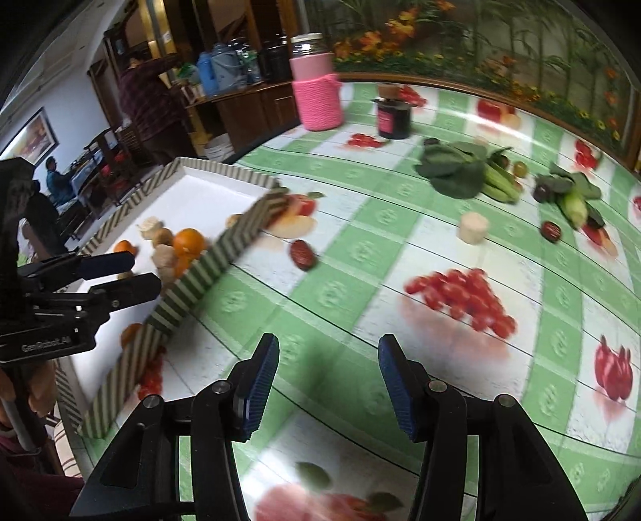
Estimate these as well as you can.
Measured from the camera, pixel (x=279, y=294) is 193 millimetres away.
The camera is separated from pixel (x=462, y=129) by 338 millimetres.
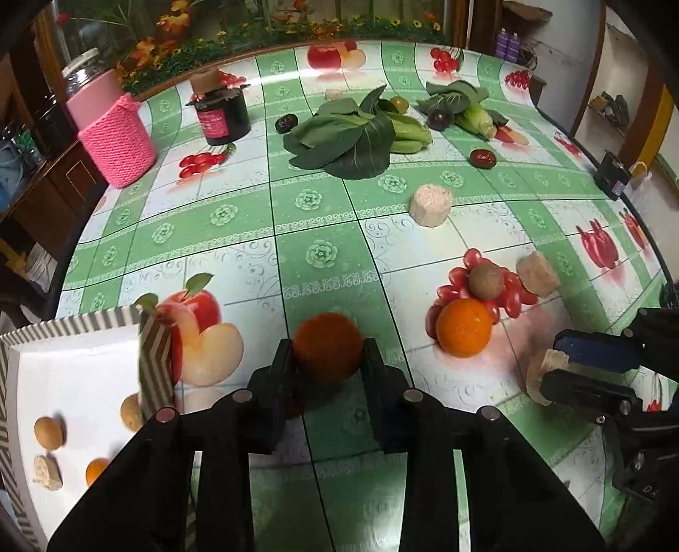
Measured from the camera, pixel (x=282, y=233) is 175 millimetres away.
The camera is separated from pixel (x=281, y=367) by 95 millimetres.
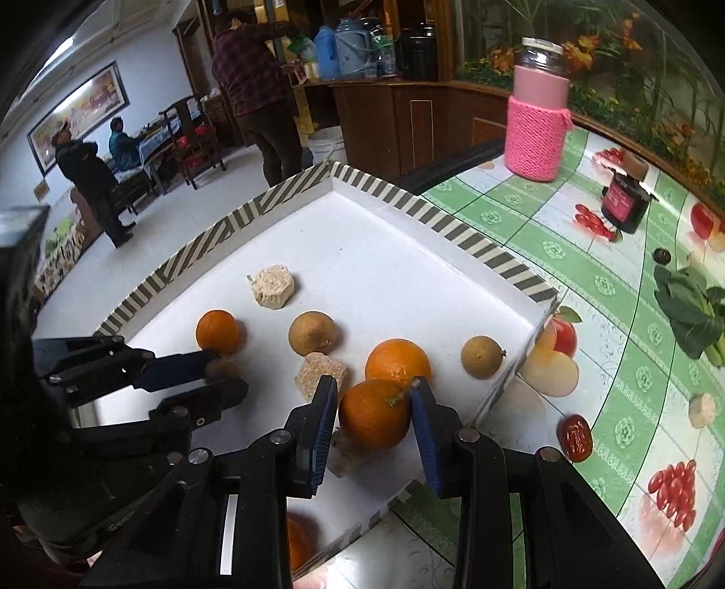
Measured from the camera, pixel (x=356, y=215) is 232 millimetres away.
The camera is separated from pixel (x=383, y=538) by 107 millimetres.
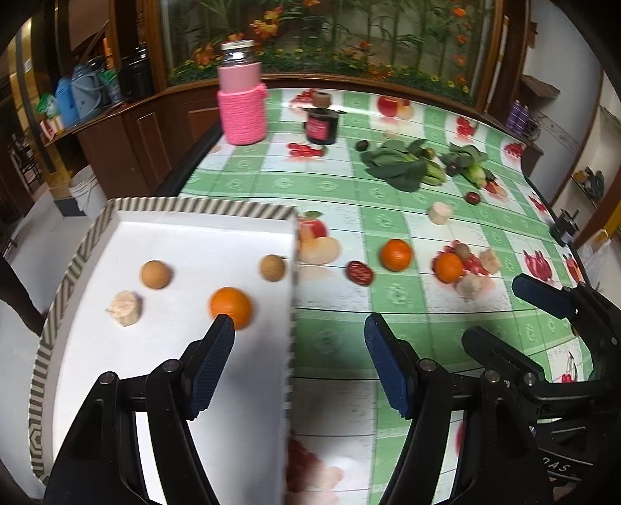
Measured from the camera, pixel (x=218, y=408) is 141 millimetres away.
The camera is separated from pixel (x=359, y=262) by 215 millimetres.
